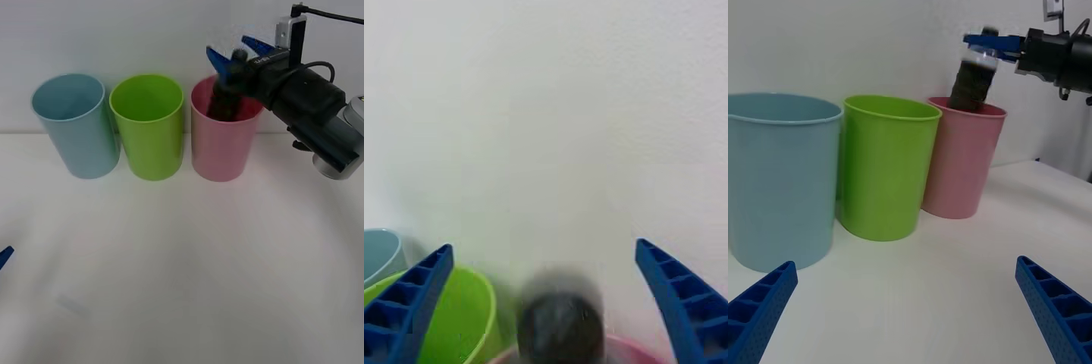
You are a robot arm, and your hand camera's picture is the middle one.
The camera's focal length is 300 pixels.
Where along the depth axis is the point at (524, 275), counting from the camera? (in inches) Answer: 12.3in.
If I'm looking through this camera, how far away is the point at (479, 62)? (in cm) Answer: 24.2cm.
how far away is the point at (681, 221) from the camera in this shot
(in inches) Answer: 7.7in.
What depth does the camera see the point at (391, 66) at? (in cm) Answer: 31.3cm.
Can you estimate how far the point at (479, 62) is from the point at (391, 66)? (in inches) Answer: 5.4in.
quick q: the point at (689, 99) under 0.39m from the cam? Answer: Yes.
